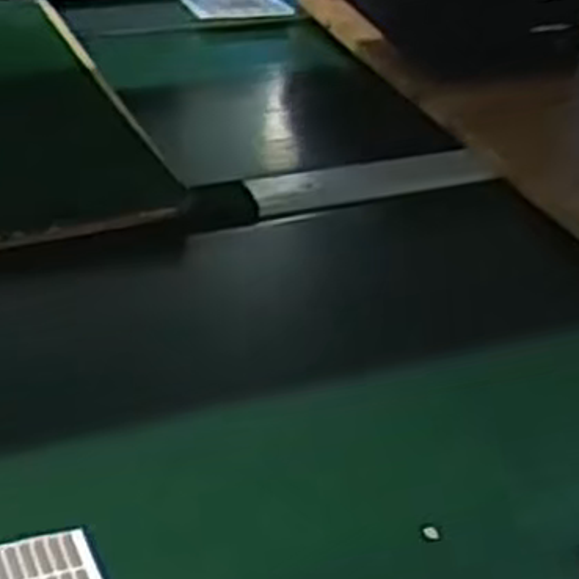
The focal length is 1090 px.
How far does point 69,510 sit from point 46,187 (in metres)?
0.266

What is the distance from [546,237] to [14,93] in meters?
0.430

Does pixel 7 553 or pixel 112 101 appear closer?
pixel 7 553

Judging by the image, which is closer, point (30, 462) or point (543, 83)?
point (30, 462)

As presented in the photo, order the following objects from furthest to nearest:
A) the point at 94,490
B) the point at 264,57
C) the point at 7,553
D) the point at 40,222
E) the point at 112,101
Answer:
the point at 264,57, the point at 112,101, the point at 40,222, the point at 94,490, the point at 7,553

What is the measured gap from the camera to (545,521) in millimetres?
589

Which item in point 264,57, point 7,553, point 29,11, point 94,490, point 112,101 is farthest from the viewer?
point 264,57

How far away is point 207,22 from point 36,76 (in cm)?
23.4

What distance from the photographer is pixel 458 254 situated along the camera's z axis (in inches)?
35.67

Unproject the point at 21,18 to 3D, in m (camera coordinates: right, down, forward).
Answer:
(-0.247, -0.249, 0.967)

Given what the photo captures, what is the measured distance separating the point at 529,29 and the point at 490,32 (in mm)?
37

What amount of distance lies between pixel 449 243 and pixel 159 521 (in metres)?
0.437

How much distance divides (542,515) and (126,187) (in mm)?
358

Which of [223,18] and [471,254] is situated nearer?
[471,254]

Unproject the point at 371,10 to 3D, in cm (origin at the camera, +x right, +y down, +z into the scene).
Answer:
(7.9, -27.0, 104.2)

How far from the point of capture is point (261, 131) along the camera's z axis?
111.9cm

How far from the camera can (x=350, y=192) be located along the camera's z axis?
85.7 centimetres

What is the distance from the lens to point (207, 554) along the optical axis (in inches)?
21.28

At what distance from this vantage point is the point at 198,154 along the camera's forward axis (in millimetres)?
1140

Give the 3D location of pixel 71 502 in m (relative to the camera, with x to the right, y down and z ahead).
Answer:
(-0.113, 0.110, 0.568)

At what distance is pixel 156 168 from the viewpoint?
790 mm

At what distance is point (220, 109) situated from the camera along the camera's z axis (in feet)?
3.663

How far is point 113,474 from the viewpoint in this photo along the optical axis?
1.947 feet
